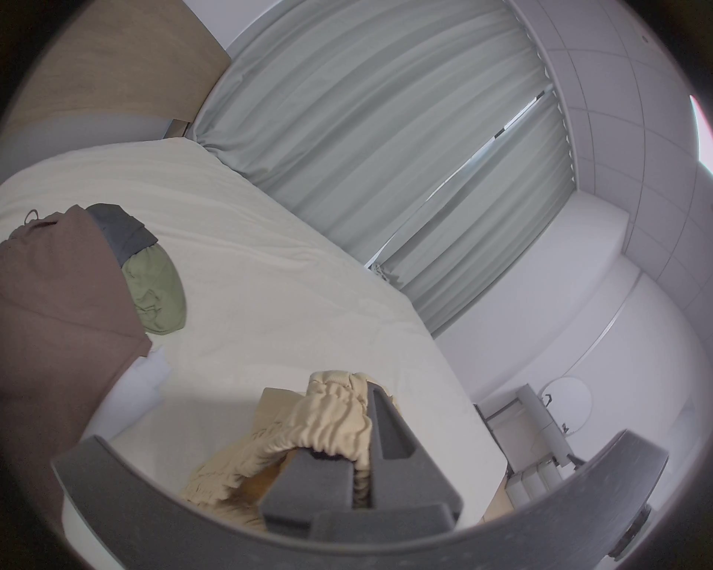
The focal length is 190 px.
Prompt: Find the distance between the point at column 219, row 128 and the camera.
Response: approx. 68.4 cm

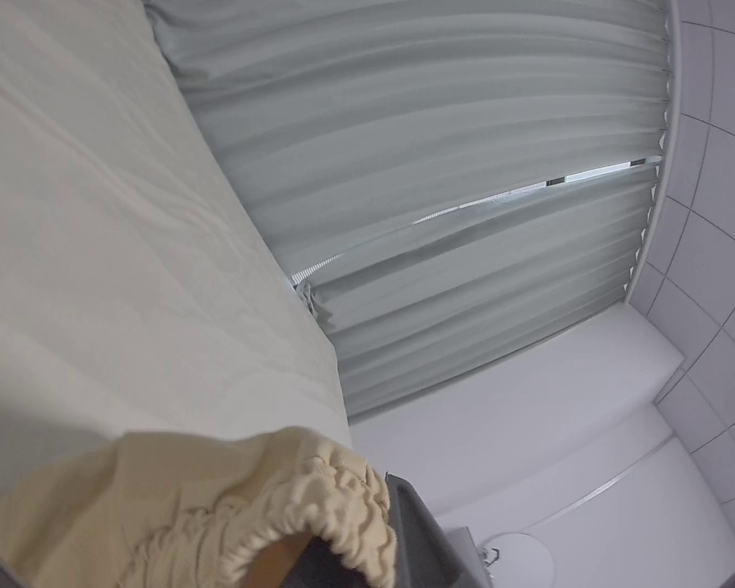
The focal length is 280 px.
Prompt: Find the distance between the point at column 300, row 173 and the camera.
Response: approx. 110.0 cm

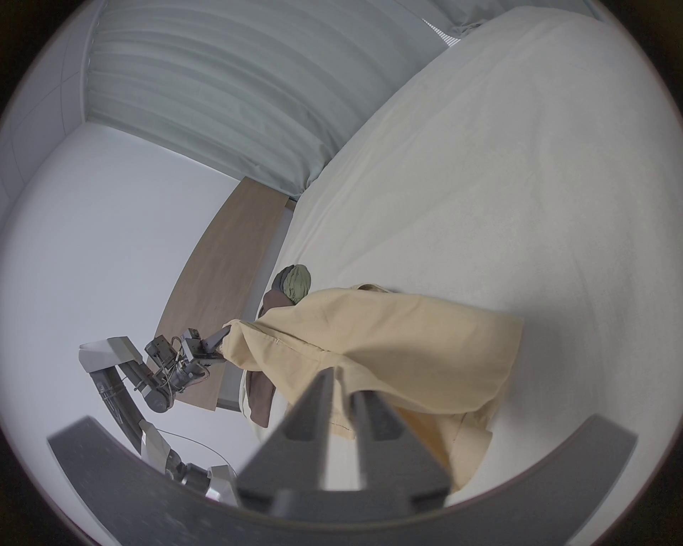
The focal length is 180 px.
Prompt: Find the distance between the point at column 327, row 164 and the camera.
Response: approx. 112.8 cm

